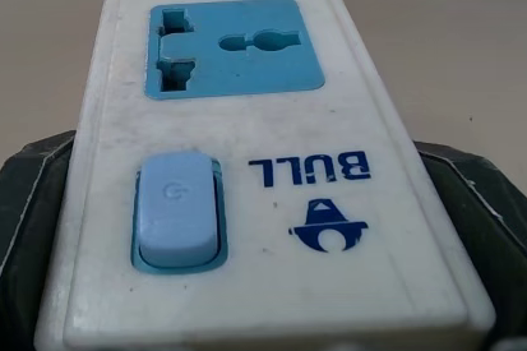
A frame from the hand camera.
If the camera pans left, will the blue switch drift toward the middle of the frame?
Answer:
yes
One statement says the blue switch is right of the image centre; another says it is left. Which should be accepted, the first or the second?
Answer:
the second
